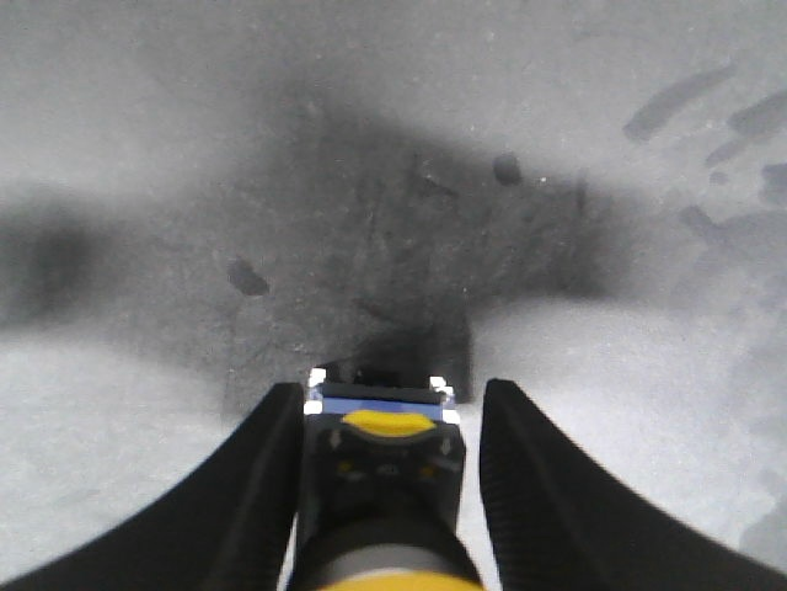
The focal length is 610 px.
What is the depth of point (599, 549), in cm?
6.6
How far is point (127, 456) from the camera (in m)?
0.139
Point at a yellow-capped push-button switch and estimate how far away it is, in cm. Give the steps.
Position in the image: (381, 424)
Endpoints: (343, 421), (434, 426)
Apparent size = √((434 − 343)² + (426 − 421)²) = 91 px
Physical size ≈ 1.5 cm
Depth = focal length × physical size / apparent size = 610 × 1.5 / 91 = 10.1 cm
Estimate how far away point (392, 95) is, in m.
0.128
